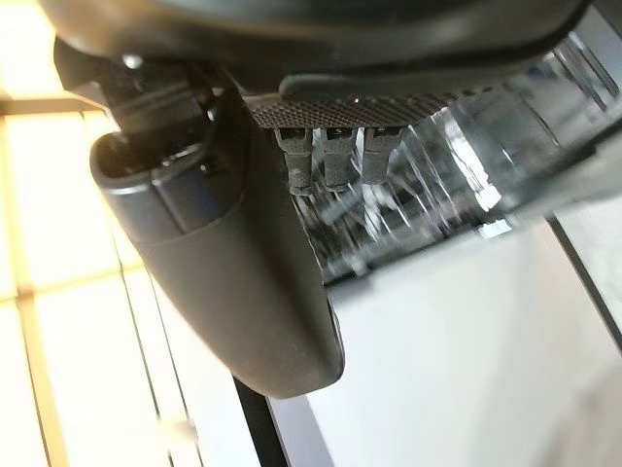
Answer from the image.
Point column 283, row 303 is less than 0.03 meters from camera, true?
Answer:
No
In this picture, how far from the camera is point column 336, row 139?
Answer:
Approx. 13.0 centimeters
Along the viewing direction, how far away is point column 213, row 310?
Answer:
Approx. 6.6 centimeters
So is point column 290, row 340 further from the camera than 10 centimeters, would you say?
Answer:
No
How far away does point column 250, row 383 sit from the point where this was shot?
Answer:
Approx. 9.1 centimeters
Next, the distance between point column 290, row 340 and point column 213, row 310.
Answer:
Approx. 2.3 centimeters
